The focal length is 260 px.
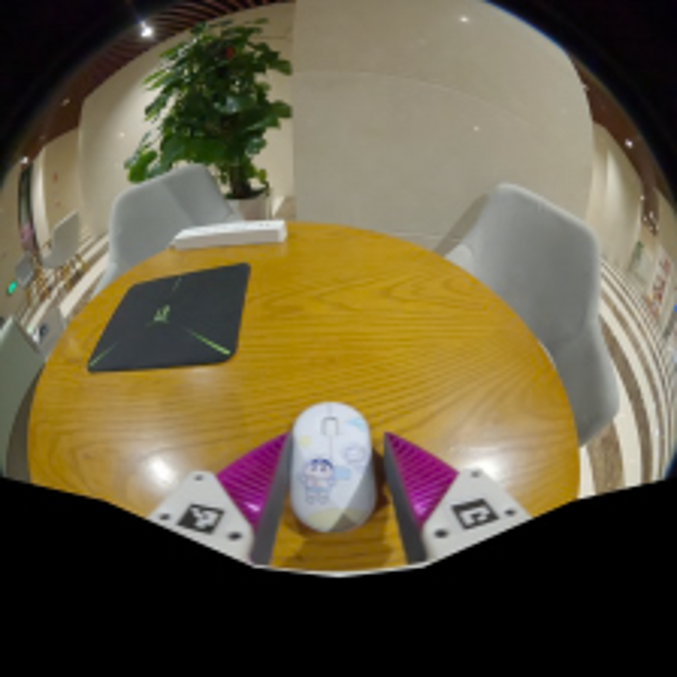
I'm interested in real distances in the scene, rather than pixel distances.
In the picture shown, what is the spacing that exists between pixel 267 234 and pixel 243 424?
0.349m

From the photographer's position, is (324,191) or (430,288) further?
(324,191)

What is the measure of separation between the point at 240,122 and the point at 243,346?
1.335 metres

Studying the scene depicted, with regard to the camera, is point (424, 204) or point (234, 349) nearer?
point (234, 349)

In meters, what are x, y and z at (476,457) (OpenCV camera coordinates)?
(0.118, 0.103, 0.187)

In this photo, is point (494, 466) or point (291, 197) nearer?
point (494, 466)

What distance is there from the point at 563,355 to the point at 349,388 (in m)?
0.849

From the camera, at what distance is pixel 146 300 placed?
1.100 ft

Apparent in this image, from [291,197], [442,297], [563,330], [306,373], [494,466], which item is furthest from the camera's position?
[291,197]

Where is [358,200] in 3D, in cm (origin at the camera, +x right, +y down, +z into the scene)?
(6.8, -48.1, 84.4)

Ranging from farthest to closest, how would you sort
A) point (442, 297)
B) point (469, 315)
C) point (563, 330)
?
point (563, 330) > point (442, 297) > point (469, 315)

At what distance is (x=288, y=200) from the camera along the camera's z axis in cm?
309.4

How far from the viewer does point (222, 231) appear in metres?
0.439

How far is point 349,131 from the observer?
655 millimetres

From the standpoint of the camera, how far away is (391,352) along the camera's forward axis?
273 mm

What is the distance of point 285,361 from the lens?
0.859ft

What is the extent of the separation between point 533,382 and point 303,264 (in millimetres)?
359

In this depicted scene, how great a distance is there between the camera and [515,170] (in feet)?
2.287

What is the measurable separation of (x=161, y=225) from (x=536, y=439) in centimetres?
126.3

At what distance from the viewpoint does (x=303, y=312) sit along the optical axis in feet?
1.033

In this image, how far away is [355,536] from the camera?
0.148 metres

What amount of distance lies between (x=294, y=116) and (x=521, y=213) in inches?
32.04

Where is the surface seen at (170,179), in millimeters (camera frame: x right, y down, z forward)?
(-708, -664, 783)
